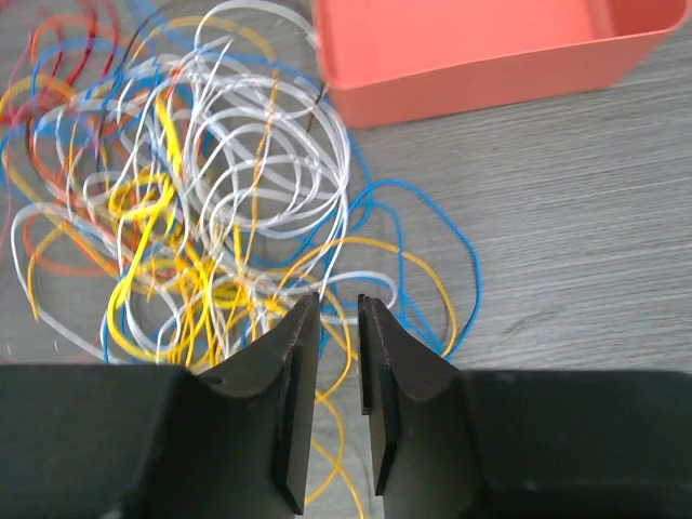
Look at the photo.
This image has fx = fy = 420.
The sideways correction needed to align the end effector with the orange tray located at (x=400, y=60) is 1.4 in to the right.
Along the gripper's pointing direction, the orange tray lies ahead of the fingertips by 7.6 in.
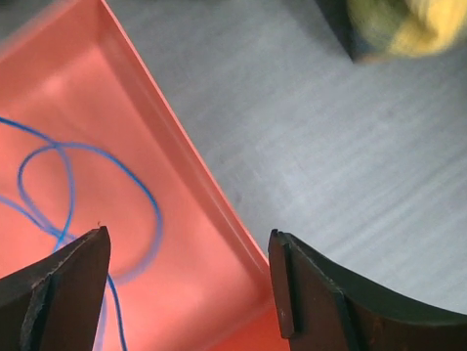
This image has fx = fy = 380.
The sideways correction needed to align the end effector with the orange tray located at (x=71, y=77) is 2.8 in to the left.
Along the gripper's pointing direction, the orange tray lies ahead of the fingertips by 4.3 in.
